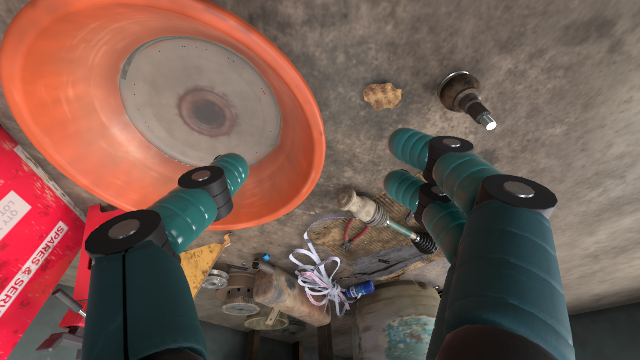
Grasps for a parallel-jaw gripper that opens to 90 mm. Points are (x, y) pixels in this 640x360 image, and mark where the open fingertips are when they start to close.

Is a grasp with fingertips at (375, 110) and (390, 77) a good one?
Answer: Yes

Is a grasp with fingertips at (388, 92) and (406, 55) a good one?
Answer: No

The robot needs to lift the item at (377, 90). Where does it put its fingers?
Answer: [[377, 112], [389, 76]]

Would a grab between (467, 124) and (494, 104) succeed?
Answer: Yes

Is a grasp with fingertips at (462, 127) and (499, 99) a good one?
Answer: Yes

